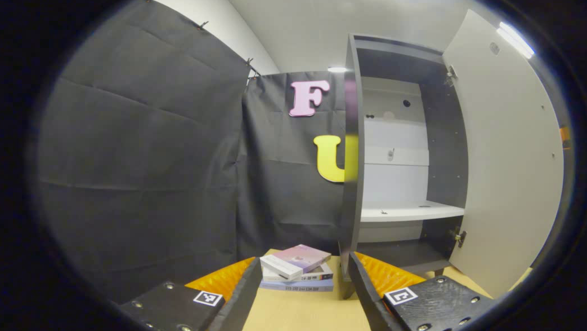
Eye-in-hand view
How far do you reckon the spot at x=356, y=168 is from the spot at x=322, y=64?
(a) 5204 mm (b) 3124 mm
b
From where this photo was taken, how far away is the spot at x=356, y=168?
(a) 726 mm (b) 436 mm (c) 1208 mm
b
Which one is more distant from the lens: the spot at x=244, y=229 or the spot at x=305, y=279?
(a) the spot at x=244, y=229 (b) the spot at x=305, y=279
a
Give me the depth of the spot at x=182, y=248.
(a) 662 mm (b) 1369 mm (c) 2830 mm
a
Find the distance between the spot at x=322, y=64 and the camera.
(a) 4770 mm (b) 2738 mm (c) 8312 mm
b
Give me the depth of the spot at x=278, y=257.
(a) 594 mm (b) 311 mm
a
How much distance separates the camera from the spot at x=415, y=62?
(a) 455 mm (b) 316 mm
a
